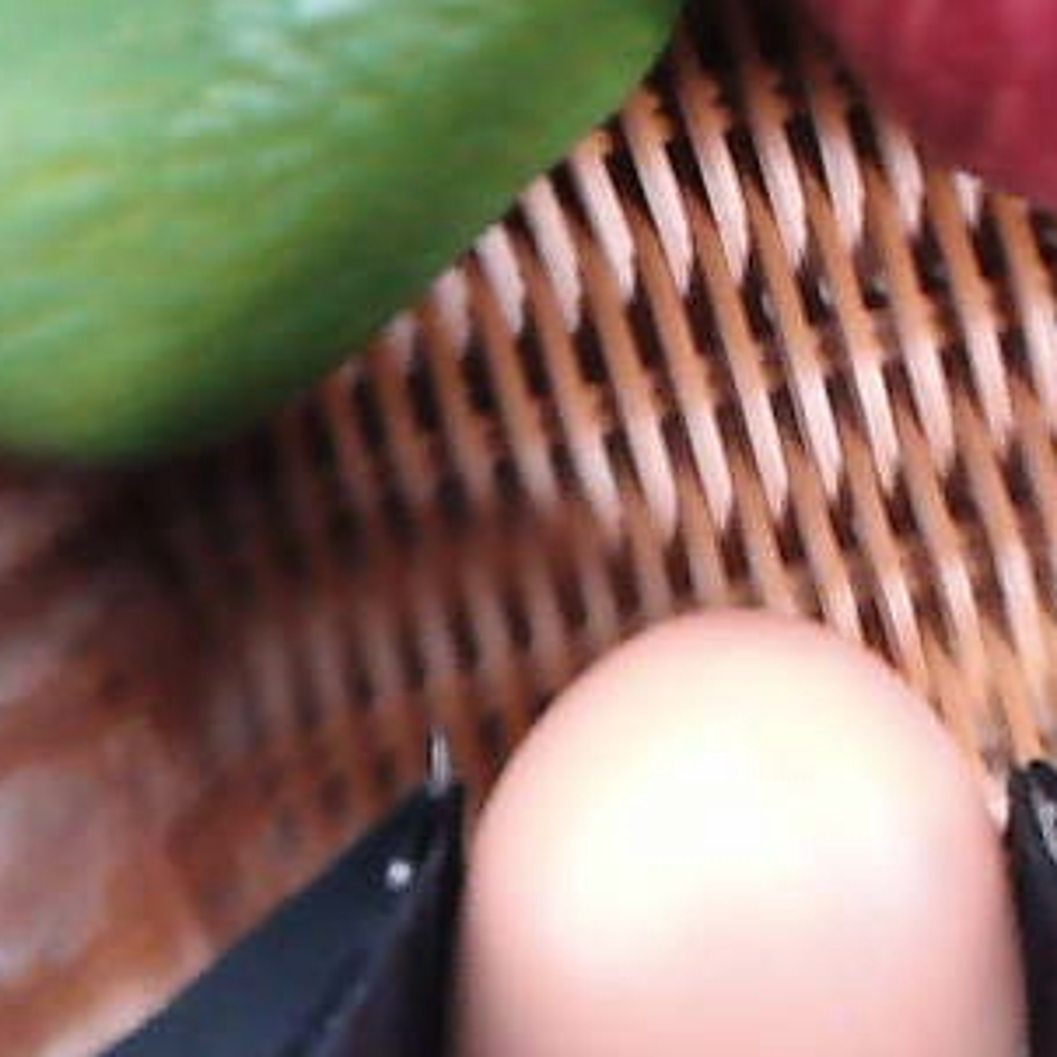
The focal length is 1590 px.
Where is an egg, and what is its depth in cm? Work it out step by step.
Pixel: (740, 1048)
Endpoints: (460, 948), (1016, 948)
Size in pixels = 1016 − 460 = 556 px
Actual size ≈ 3.7 cm
Distance from the camera = focal length × actual size / size in pixels = 1590 × 3.7 / 556 = 10.6 cm
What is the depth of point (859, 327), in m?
0.141
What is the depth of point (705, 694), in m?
0.105
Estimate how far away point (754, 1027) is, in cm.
9.7
